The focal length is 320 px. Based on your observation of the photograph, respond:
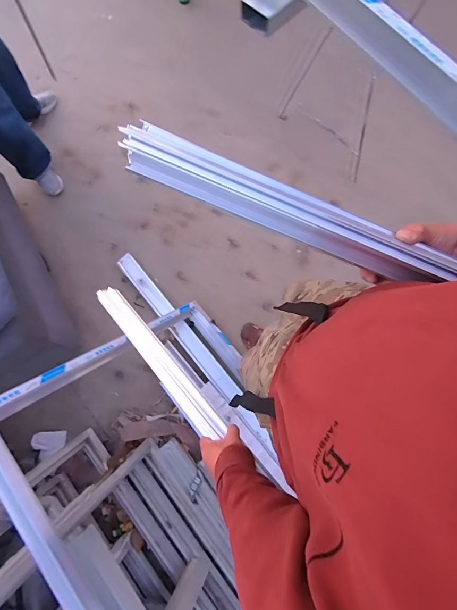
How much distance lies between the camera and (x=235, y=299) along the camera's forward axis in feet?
4.67

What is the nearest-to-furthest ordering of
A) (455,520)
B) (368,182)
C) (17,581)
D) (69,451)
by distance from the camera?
(455,520) < (17,581) < (69,451) < (368,182)

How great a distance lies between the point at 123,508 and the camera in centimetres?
128.0

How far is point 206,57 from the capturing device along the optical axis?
163.4cm

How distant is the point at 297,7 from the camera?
1.983 ft

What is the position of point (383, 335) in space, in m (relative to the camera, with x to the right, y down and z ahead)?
(0.141, 0.025, 0.302)

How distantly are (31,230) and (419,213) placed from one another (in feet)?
5.70

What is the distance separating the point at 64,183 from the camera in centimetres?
144.8

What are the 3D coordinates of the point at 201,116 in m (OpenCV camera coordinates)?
(-0.147, -1.005, 1.585)

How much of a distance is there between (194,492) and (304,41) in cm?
201.8

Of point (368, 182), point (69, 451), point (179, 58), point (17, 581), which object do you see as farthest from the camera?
point (179, 58)

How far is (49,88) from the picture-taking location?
5.195 feet

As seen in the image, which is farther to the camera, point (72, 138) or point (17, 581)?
point (72, 138)

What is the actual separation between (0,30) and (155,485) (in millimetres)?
2648

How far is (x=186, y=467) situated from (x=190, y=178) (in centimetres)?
117.5

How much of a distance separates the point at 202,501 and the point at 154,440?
280mm

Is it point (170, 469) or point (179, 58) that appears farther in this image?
point (179, 58)

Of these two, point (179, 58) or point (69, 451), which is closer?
point (69, 451)

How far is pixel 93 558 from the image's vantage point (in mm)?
849

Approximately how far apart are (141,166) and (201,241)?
1.08 metres

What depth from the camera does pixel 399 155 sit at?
1345mm

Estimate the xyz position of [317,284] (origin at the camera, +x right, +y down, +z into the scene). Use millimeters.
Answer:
(207, -56, 755)

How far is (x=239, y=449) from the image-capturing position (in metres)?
0.57
